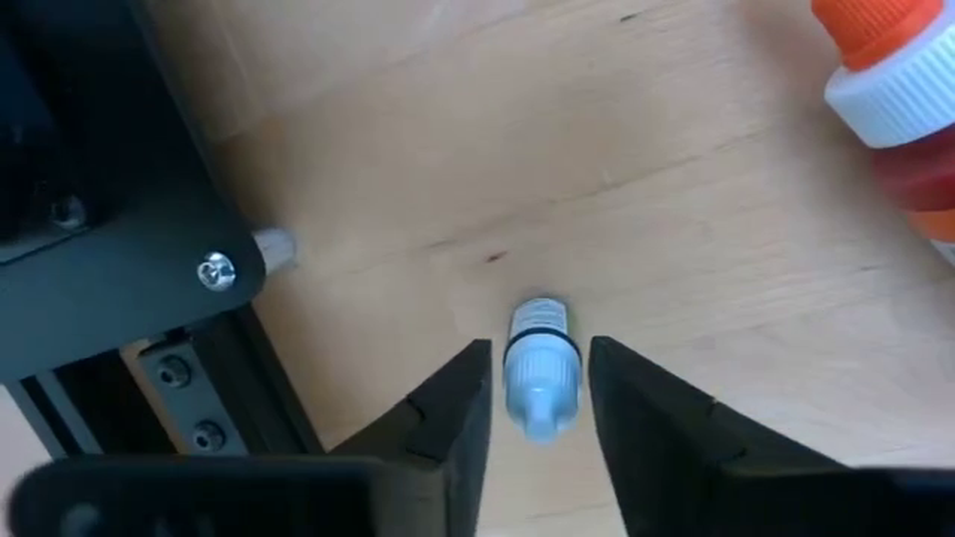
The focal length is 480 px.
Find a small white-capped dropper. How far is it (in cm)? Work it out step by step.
Pixel: (537, 379)
Opposite edges: (503, 369), (581, 369)
Apparent size = 581 - 503 = 78 px
True size: about 1.7 cm
Distance from the camera = focal length * true size / apparent size = 480 * 1.7 / 78 = 10.5 cm
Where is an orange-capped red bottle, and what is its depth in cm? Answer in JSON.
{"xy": [896, 91], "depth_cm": 8.7}
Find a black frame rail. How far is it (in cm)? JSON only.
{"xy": [135, 224], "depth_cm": 11.0}
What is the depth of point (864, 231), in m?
0.12
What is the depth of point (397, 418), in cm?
6.7
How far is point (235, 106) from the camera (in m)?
0.12
